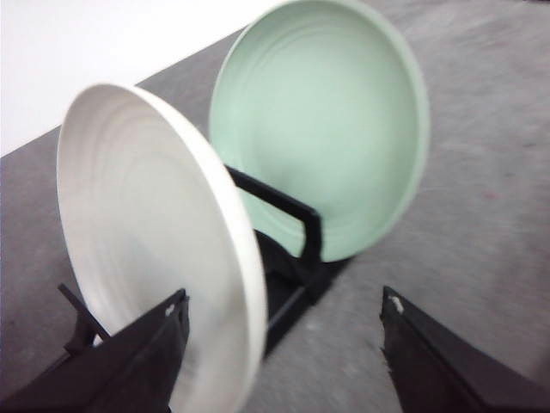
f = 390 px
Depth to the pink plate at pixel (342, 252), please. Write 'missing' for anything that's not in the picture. missing
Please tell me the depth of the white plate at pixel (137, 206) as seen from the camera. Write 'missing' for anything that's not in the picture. about 256 mm
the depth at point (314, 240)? about 272 mm
